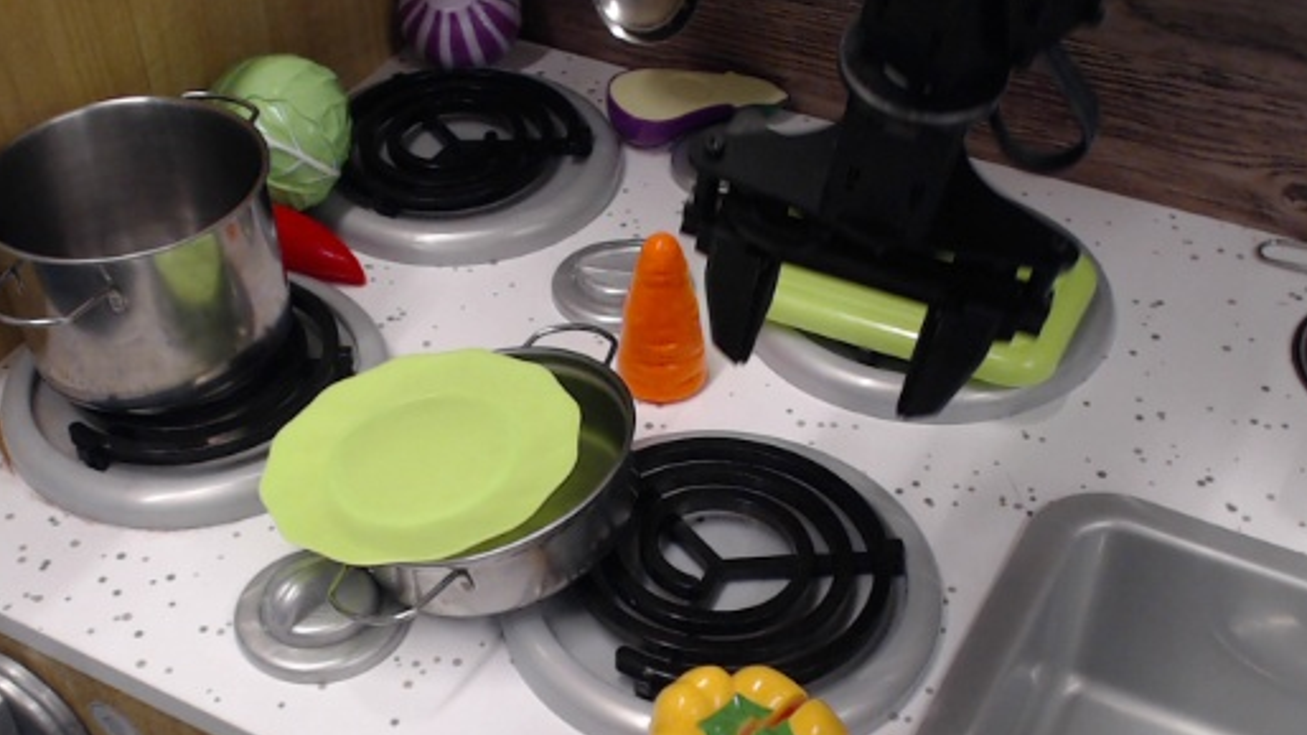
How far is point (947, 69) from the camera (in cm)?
34.6
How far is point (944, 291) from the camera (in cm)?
41.1
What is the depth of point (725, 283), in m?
0.424
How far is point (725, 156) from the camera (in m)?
0.399
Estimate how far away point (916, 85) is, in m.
0.352
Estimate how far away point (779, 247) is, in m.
0.420
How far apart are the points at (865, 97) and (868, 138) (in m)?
0.018
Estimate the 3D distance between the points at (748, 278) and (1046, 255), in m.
0.078
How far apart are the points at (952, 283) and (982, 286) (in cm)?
0.9
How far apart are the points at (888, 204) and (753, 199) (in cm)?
3.9
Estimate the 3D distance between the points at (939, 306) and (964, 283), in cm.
0.9
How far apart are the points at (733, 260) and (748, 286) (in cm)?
0.9
